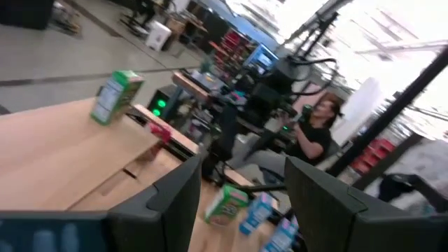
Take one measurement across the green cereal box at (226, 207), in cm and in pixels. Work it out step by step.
Physical span ≈ 8.4 cm
Opposite edges: (214, 199), (237, 215)
Span in the image = √((237 - 214)² + (215 - 199)²) = 28 px
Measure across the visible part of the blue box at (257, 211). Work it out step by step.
Physical span ≈ 14.5 cm
Opposite edges: (239, 229), (272, 197)
Span in the image = √((272 - 239)² + (229 - 197)²) = 46 px
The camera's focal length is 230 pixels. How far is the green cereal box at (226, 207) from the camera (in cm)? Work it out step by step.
Distance from the camera = focal length × physical span / span in the image = 230 × 8.4 / 28 = 69.0 cm
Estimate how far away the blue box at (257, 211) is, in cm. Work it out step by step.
Distance from the camera = focal length × physical span / span in the image = 230 × 14.5 / 46 = 72.5 cm
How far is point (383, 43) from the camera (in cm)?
425.9
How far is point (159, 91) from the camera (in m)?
2.330
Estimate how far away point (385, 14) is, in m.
3.897
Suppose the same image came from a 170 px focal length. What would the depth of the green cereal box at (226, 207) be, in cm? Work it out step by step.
Distance from the camera = focal length × physical span / span in the image = 170 × 8.4 / 28 = 51.0 cm
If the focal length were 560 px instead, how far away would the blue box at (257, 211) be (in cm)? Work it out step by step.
Distance from the camera = focal length × physical span / span in the image = 560 × 14.5 / 46 = 176.5 cm
